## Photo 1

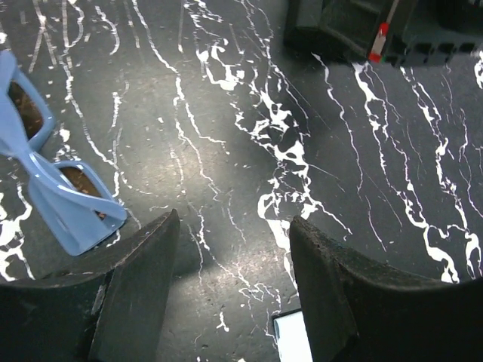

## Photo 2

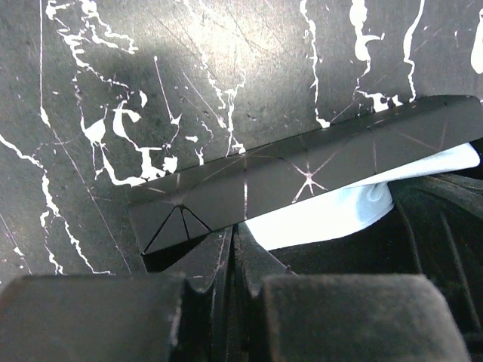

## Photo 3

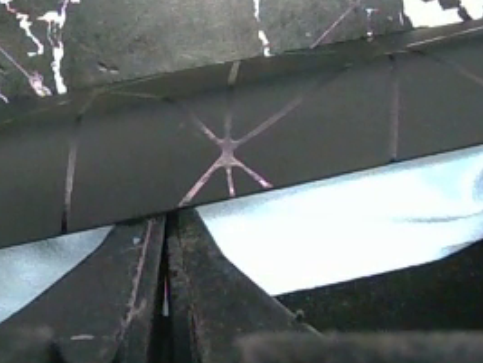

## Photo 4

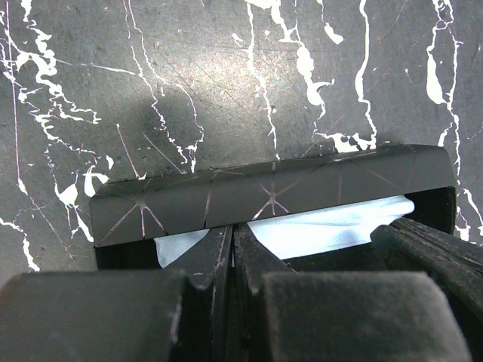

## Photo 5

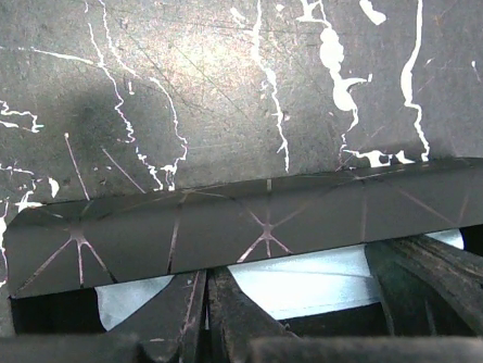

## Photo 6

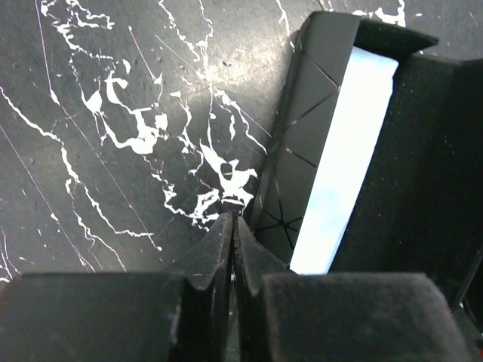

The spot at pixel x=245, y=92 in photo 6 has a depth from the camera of fifteen centimetres.
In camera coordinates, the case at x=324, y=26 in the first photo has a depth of twenty-two centimetres.
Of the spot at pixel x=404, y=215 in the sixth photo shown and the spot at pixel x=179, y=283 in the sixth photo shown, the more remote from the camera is the spot at pixel x=404, y=215 in the sixth photo shown.
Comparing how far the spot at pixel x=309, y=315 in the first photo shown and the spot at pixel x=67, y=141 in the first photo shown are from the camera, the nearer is the spot at pixel x=309, y=315 in the first photo shown.
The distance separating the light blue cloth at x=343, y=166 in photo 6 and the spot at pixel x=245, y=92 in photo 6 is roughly six centimetres.
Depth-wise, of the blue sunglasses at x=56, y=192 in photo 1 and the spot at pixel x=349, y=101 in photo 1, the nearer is the blue sunglasses at x=56, y=192 in photo 1.
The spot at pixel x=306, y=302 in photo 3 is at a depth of seventeen centimetres.
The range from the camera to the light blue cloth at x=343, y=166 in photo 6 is fifteen centimetres.
